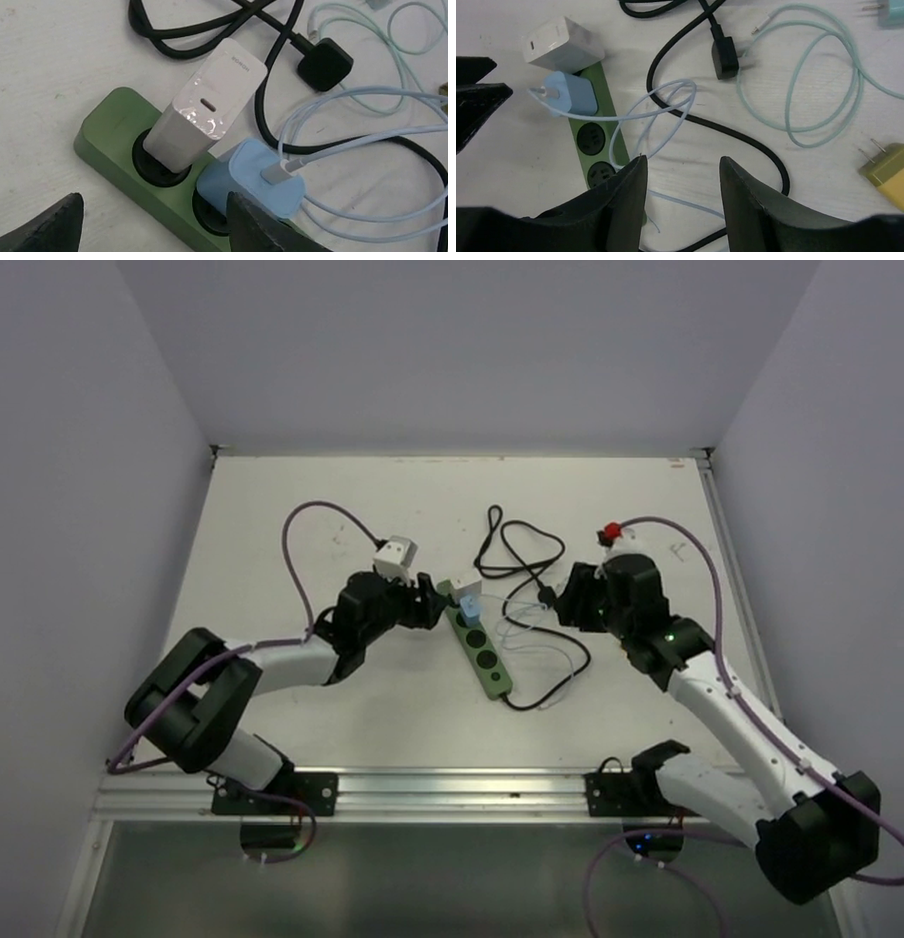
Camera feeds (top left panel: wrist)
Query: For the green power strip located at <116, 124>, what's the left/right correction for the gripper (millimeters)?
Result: To be in line with the green power strip located at <116, 124>, the fingertips should slide 26 mm left.
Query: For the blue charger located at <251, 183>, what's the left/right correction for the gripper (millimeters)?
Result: To be in line with the blue charger located at <251, 183>, the fingertips should slide 45 mm right.
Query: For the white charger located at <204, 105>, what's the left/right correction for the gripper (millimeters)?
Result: To be in line with the white charger located at <204, 105>, the fingertips should slide 21 mm right.
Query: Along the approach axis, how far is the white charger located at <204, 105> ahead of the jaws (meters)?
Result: Along the tool axis, the white charger located at <204, 105> sits beyond the tool tip by 0.042 m.
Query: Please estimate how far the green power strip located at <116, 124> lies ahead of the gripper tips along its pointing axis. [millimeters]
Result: Along the tool axis, the green power strip located at <116, 124> sits beyond the tool tip by 68 mm.
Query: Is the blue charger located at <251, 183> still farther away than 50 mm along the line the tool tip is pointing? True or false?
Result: false
